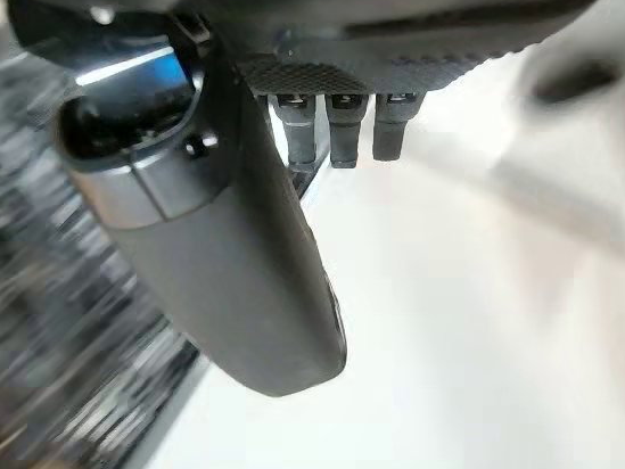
Input: Distance, pixel 319,23 to pixel 355,107 in inches? Format: JSON
Output: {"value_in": 3}
Input: I want to know how far pixel 380,35 is from the camera. In inches, please. Format: JSON
Output: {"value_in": 2}
Input: For pixel 355,107 and pixel 319,23, whose distance to the camera is larger? Format: JSON
Output: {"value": "pixel 355,107"}
Input: What's the distance between pixel 231,269 and pixel 280,334 in inches? Format: JSON
Output: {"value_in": 1}
